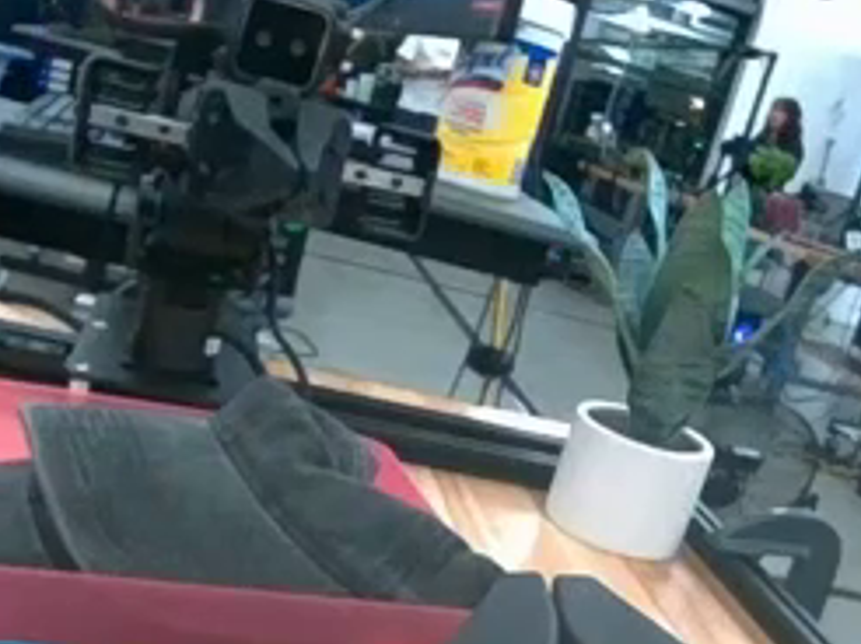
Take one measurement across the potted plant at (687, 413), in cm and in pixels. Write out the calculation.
Actual size ≈ 19.8 cm
Endpoints: (687, 215), (687, 523)
Apparent size = 523 - 215 = 308 px
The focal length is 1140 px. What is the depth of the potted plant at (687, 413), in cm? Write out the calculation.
Distance from the camera = focal length × actual size / apparent size = 1140 × 19.8 / 308 = 73.3 cm
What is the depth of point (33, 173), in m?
1.05
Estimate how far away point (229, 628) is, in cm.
35.5
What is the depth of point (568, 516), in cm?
74.9
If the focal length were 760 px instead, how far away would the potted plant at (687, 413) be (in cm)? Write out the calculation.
Distance from the camera = focal length × actual size / apparent size = 760 × 19.8 / 308 = 48.9 cm
